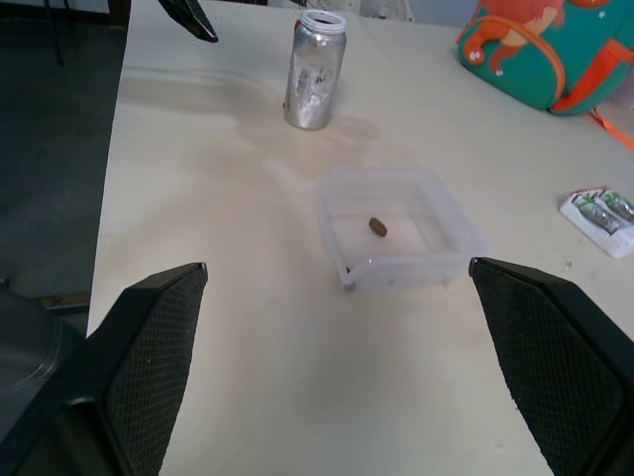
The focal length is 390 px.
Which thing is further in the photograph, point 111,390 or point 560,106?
point 560,106

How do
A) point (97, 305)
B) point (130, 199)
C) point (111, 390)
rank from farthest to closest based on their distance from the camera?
point (130, 199)
point (97, 305)
point (111, 390)

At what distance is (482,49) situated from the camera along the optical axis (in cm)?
62.2

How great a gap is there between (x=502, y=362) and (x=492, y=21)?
2.231 feet

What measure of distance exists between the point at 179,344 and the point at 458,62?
28.76 inches

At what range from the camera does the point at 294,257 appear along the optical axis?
11.64 inches

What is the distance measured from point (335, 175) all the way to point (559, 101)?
0.42 meters

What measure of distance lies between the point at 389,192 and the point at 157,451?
0.34 meters

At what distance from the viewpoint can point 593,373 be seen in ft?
0.20

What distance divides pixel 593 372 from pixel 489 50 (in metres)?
0.68

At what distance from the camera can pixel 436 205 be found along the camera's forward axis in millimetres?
376

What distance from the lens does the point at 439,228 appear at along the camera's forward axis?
352 millimetres

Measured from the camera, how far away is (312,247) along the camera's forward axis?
30.7 centimetres

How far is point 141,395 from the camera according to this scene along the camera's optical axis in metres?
0.06

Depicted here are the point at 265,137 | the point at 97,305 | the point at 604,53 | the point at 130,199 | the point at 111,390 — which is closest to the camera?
the point at 111,390

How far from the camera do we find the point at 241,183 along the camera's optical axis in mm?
345

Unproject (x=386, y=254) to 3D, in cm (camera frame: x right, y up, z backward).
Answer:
(6.0, -1.6, -31.7)

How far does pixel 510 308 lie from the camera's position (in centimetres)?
8.5

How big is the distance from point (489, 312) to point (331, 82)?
1.171 feet

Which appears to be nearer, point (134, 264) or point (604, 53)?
point (134, 264)

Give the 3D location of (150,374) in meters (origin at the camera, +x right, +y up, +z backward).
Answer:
(-0.028, -0.024, -0.066)

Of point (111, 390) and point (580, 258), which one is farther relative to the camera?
point (580, 258)

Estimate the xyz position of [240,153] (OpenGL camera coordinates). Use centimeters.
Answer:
(-7.0, 7.9, -37.7)
